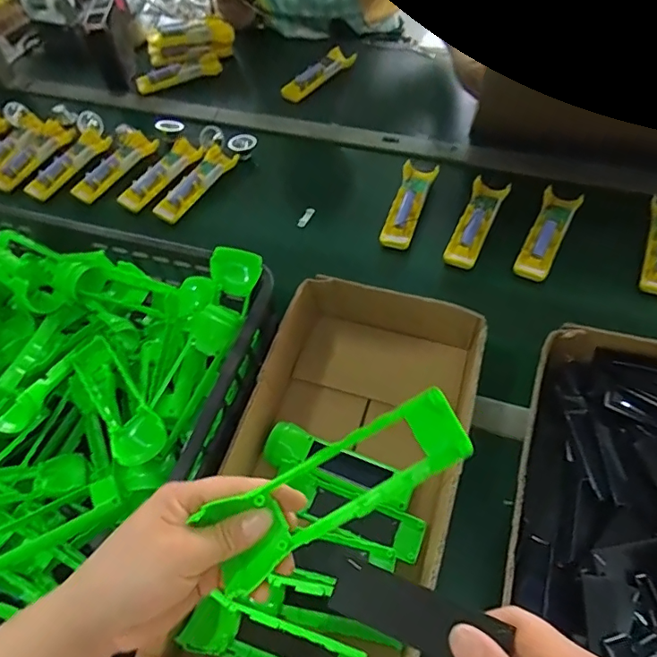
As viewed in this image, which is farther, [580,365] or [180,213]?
[180,213]

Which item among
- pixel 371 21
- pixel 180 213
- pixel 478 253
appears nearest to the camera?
pixel 478 253

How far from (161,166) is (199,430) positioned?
55.9 cm

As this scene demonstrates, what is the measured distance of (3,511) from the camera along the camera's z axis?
519mm

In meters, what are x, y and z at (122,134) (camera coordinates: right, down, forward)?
(-0.377, -0.354, 0.933)

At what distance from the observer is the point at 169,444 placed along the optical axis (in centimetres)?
51.2

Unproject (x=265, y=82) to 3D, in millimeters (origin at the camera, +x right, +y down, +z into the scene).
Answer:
(-133, -518, 1076)

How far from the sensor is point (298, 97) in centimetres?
98.9

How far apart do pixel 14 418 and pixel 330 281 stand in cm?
36.3

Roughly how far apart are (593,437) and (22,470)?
1.971ft

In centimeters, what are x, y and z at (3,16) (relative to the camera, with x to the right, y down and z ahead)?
(-75.0, -71.9, 117.7)

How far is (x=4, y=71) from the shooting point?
3.635 feet

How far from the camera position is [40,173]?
876 millimetres

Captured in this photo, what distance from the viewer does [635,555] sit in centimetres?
45.9

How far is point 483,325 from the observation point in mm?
570

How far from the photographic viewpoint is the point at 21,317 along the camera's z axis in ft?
2.171

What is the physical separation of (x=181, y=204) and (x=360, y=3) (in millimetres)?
601

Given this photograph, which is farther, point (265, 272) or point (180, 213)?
point (180, 213)

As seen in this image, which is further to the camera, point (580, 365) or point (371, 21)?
point (371, 21)

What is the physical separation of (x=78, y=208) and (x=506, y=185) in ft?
2.332

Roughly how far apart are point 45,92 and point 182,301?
794mm

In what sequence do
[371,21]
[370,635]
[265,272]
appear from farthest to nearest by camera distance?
[371,21] > [265,272] > [370,635]

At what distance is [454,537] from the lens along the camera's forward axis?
0.558 m
